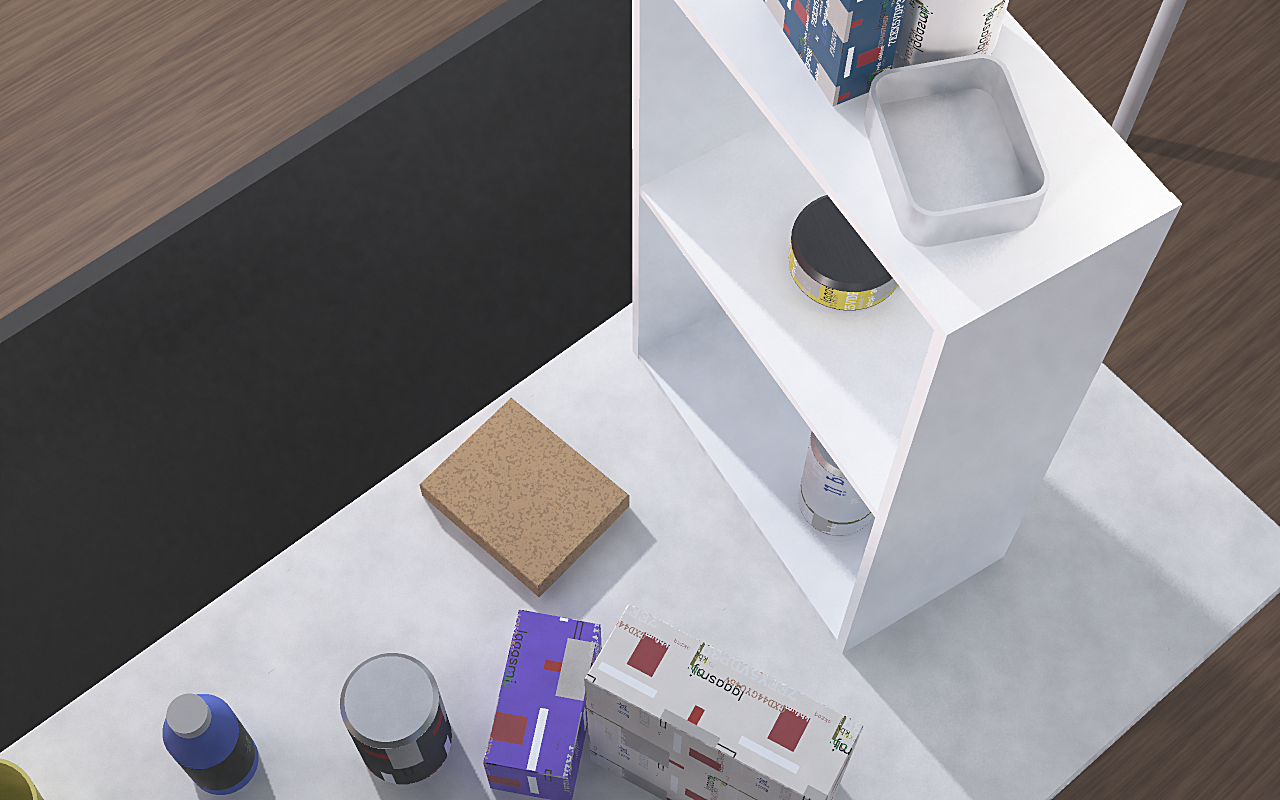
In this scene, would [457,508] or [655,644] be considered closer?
[655,644]

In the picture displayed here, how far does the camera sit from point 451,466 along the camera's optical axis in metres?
1.462

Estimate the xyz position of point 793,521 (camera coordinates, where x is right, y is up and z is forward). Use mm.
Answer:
(130, -103, 1457)

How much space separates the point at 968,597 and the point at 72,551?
88.2 centimetres

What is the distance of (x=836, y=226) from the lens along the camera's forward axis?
1241 mm

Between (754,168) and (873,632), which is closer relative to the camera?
(754,168)

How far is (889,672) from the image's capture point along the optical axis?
1406 mm

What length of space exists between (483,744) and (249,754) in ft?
0.599

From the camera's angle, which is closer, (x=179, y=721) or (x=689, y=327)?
(x=179, y=721)

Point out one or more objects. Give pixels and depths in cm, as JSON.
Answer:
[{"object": "box", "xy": [542, 707], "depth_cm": 131.3}, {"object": "bottle", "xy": [210, 743], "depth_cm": 127.3}]

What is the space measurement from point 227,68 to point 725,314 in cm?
132.7

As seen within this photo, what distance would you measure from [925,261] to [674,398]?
0.569 m

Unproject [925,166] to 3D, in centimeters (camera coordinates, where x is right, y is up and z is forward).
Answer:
(16.4, 13.4, 98.7)

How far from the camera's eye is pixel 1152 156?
8.288 feet

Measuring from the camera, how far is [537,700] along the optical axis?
1316mm

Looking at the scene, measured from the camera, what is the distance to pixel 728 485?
4.843 ft

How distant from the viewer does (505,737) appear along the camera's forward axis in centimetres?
130.3

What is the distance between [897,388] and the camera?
48.03 inches
